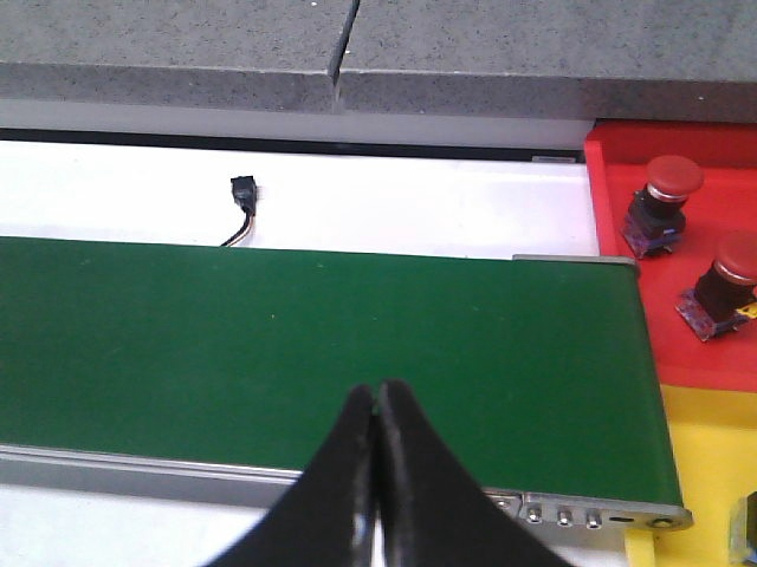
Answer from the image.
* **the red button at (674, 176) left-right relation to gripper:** Right
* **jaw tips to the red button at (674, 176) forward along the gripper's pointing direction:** 30.6 cm
